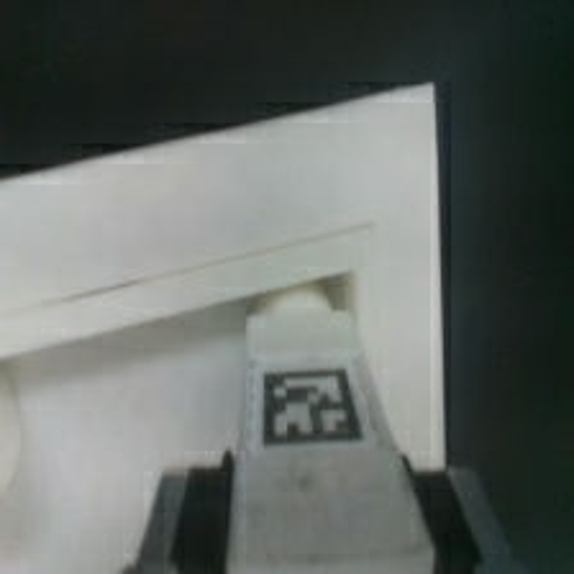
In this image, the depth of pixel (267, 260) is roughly five inches.
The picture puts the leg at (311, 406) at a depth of three inches.
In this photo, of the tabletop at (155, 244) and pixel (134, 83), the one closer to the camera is the tabletop at (155, 244).
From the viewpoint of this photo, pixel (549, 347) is six inches away.
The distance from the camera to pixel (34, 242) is four inches.
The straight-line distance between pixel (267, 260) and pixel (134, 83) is two inches.
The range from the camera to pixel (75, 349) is six inches.
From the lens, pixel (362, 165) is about five inches away.
